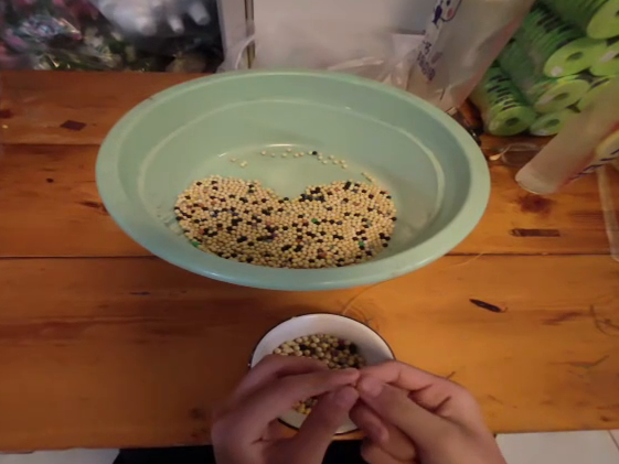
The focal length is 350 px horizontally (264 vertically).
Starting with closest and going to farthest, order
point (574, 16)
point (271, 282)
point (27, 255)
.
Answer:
point (271, 282) < point (27, 255) < point (574, 16)

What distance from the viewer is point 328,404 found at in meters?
0.173

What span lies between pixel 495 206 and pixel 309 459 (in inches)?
16.42

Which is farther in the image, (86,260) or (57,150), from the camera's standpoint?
(57,150)

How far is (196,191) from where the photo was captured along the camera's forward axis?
1.351 feet

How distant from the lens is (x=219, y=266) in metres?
0.243

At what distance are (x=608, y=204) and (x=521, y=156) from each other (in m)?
0.131

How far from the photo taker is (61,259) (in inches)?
13.44

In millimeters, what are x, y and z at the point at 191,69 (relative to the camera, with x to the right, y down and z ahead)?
(-318, -568, 963)

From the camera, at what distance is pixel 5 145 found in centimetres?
43.3

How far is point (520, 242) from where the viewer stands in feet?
1.378

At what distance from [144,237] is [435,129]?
12.29 inches

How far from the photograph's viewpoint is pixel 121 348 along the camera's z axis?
0.285 metres

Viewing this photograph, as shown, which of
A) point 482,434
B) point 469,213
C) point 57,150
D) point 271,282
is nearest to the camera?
point 482,434

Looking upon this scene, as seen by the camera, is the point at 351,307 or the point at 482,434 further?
the point at 351,307

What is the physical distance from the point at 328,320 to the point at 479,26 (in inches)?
18.67

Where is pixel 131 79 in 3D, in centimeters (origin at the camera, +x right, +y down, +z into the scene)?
(-28.3, -31.7, 56.4)

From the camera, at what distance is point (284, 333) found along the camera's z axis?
0.894ft

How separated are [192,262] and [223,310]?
0.357ft

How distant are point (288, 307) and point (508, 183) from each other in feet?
1.196

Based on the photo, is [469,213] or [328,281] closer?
[328,281]

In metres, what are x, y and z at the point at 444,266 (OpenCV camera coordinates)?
(0.144, 0.051, 0.383)

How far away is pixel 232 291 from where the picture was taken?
1.111 ft
